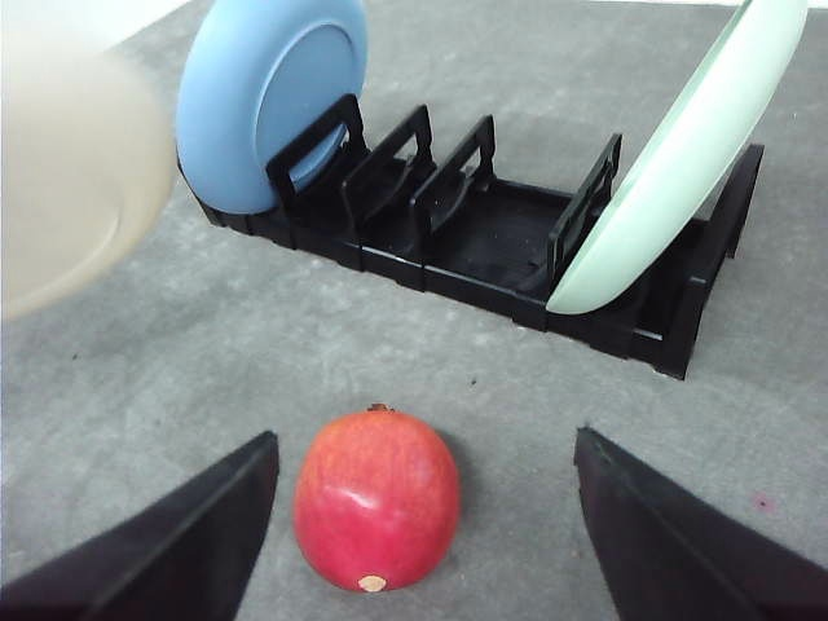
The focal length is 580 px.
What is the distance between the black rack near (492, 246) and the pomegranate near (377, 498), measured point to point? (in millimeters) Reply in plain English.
The black rack near (492, 246) and the pomegranate near (377, 498) are 226 mm apart.
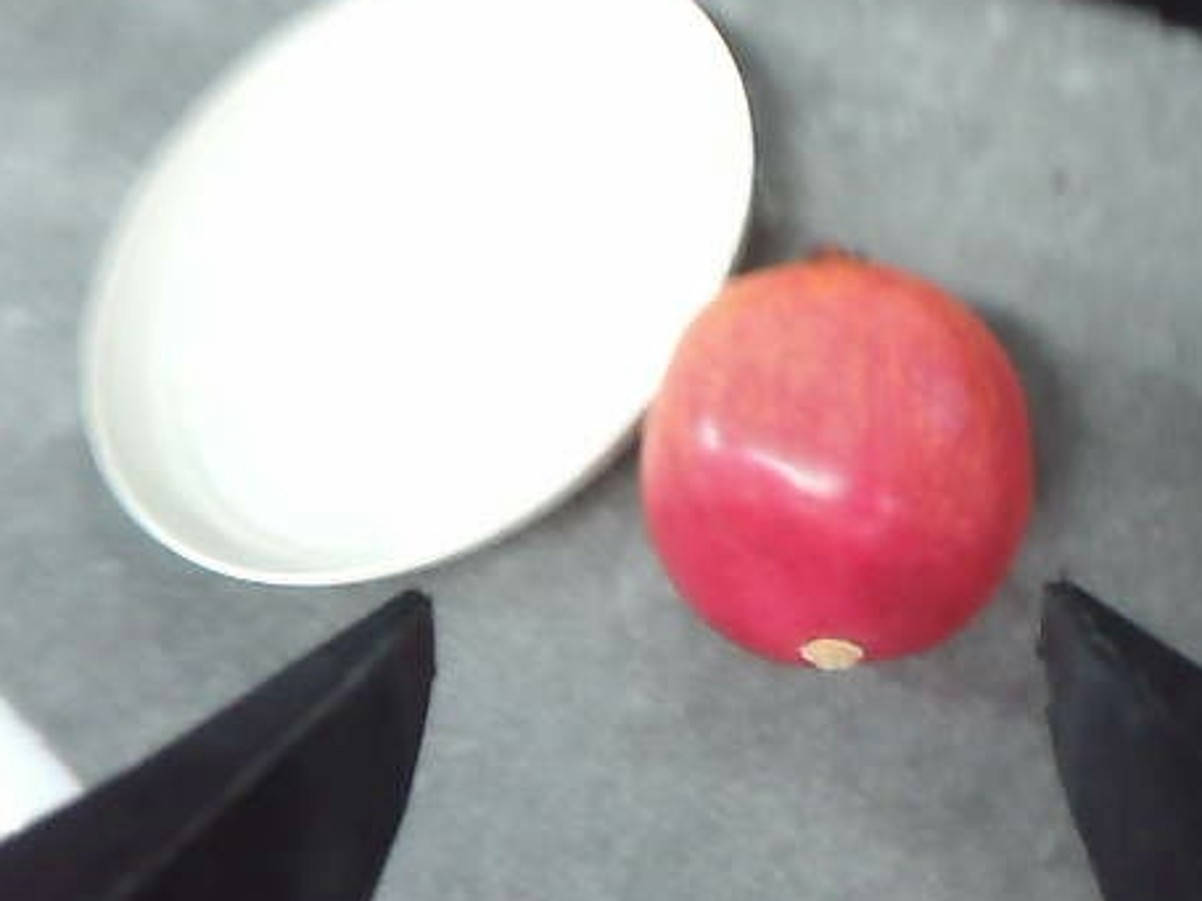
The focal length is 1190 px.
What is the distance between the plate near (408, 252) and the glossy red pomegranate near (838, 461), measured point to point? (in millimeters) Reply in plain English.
The plate near (408, 252) and the glossy red pomegranate near (838, 461) are 196 mm apart.
